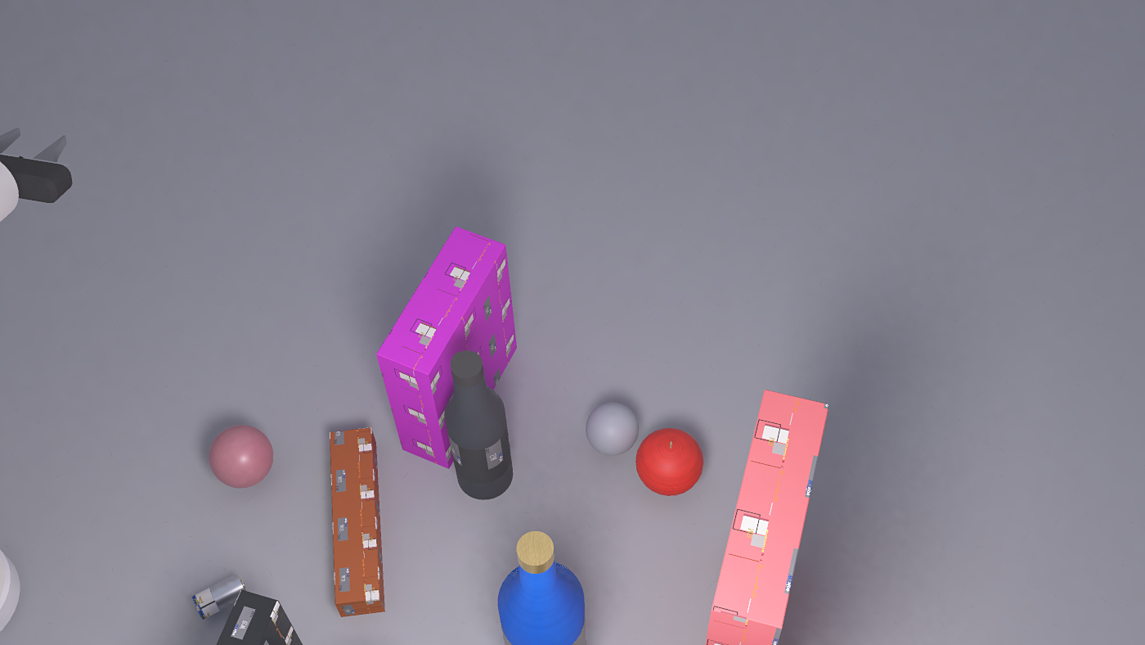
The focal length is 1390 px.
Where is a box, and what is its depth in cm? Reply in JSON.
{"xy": [442, 329], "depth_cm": 134.4}
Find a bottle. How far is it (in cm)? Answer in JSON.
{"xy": [541, 597], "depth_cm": 116.0}
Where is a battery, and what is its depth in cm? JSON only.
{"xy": [218, 596], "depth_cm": 139.0}
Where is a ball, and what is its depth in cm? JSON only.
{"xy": [612, 429], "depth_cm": 144.9}
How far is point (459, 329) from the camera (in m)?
1.355
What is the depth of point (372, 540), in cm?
140.5
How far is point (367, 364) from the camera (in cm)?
156.0
